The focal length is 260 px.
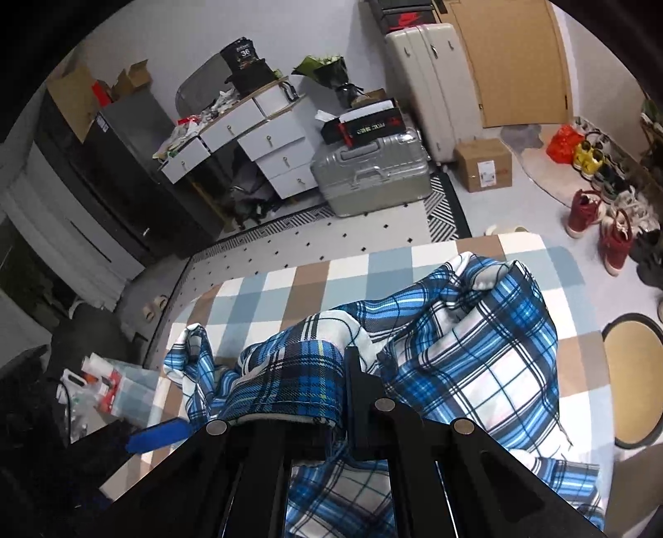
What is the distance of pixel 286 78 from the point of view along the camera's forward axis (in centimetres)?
97.0

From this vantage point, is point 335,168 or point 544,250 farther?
point 335,168

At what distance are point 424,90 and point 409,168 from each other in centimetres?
36.1

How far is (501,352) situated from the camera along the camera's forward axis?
0.150 meters

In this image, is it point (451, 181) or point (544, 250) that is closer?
point (544, 250)

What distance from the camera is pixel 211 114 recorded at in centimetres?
103.7

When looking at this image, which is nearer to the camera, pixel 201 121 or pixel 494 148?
pixel 494 148

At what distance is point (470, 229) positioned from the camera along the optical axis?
811mm

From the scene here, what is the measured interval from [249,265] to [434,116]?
1140mm

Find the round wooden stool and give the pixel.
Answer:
[632, 381]

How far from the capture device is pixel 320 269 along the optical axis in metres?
0.381

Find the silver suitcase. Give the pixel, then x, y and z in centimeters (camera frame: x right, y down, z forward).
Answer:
(373,174), at (13.1, -42.8, 90.9)

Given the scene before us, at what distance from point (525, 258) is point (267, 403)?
0.311 m

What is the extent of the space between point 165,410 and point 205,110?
151.3cm

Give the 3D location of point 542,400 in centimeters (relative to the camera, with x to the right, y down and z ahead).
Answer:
(14.5, 8.2, 12.5)

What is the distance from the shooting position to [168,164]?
1130 mm

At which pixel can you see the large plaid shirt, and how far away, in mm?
[477, 331], 162 mm

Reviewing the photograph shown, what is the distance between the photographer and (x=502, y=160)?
76.8cm

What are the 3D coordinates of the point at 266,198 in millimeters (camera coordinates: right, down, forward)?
(-440, -530, 1435)

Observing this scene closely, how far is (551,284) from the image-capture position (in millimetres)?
215

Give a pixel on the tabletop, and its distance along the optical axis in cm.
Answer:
[265,298], 39.1 cm
